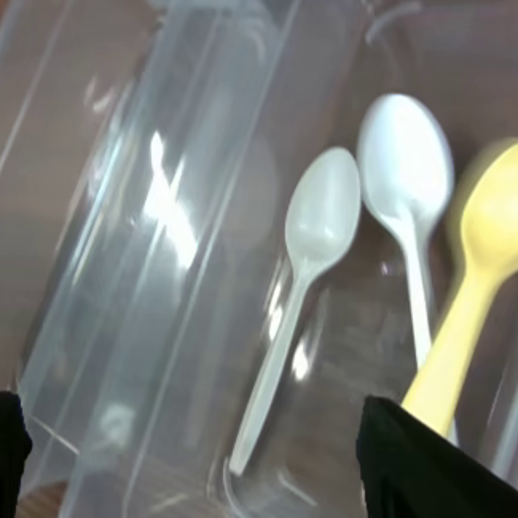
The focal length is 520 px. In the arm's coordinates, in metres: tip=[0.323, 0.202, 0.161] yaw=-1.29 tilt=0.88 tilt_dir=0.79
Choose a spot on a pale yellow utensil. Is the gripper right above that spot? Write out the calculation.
Pale yellow utensil: at (506, 214)
Spot straight below the gripper: (379, 405)
Offset right in the image ≈ 0.061 m
Offset up in the image ≈ 0.071 m
Image right, in the arm's axes = (cos(yaw), sin(yaw)) = (cos(-1.29), sin(-1.29)) = (0.277, -0.961)
Image up, in the arm's axes = (-sin(yaw), cos(yaw)) = (0.961, 0.277)
Move = offset right · image right + offset up · image up = 0.061 · (0.277, -0.961) + 0.071 · (0.961, 0.277) = (0.085, -0.039) m
New position = tip + move = (0.323, 0.202) + (0.085, -0.039) = (0.408, 0.163) m
Distance to move = √(0.085² + (-0.039)²) = 0.094 m
Lined up (within 0.02 m)? 0.094 ≥ 0.02, so no
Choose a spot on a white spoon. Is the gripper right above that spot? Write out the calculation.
White spoon: at (321, 220)
Spot straight below the gripper: (379, 405)
Offset right in the image ≈ -0.017 m
Offset up in the image ≈ 0.087 m
Image right, in the arm's axes = (cos(yaw), sin(yaw)) = (cos(-1.29), sin(-1.29)) = (0.277, -0.961)
Image up, in the arm's axes = (-sin(yaw), cos(yaw)) = (0.961, 0.277)
Move = offset right · image right + offset up · image up = -0.017 · (0.277, -0.961) + 0.087 · (0.961, 0.277) = (0.079, 0.040) m
New position = tip + move = (0.323, 0.202) + (0.079, 0.040) = (0.402, 0.242) m
Distance to move = √(0.079² + 0.040²) = 0.089 m
Lined up (within 0.02 m)? 0.089 ≥ 0.02, so no
